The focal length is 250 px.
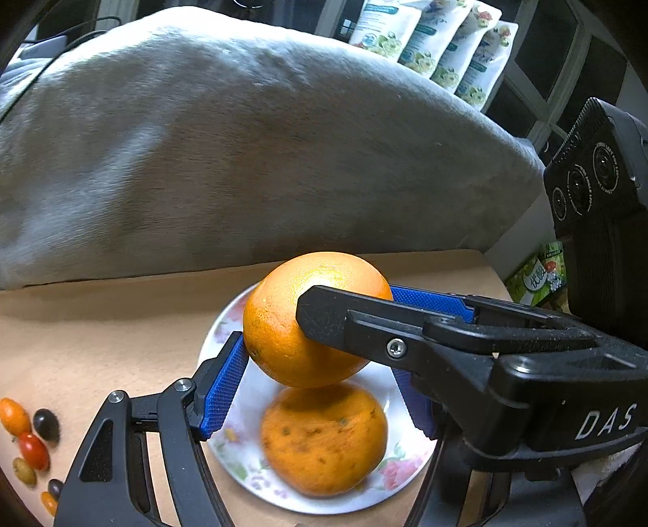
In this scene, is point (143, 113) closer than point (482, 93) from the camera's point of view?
Yes

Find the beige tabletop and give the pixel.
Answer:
(101, 345)

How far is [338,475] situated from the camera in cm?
9.0

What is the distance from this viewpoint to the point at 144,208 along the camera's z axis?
0.373 ft

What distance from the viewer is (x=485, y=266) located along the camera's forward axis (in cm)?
32.7

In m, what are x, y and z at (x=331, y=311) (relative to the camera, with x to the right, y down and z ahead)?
(0.004, 0.014, 0.083)

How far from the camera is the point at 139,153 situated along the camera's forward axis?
0.092 metres

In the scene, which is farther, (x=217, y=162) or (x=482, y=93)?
(x=482, y=93)

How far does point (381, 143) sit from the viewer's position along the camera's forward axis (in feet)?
0.481

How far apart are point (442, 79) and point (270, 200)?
36.2 centimetres

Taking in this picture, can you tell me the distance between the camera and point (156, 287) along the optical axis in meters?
0.168

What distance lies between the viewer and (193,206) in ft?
0.421

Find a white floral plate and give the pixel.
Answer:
(377, 390)

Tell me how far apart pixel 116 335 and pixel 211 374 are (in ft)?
0.438

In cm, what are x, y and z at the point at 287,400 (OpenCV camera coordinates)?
(-1.6, 6.9, 11.8)

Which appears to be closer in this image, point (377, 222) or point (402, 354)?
point (402, 354)

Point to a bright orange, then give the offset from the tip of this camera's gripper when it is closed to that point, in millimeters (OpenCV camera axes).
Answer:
[284, 324], offset (-14, -13, -33)

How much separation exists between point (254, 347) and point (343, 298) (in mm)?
49

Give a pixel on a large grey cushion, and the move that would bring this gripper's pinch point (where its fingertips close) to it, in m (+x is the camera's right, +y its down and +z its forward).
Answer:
(243, 155), offset (-0.040, -0.096, -0.012)

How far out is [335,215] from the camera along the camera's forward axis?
0.188m

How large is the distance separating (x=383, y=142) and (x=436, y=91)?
0.198 ft
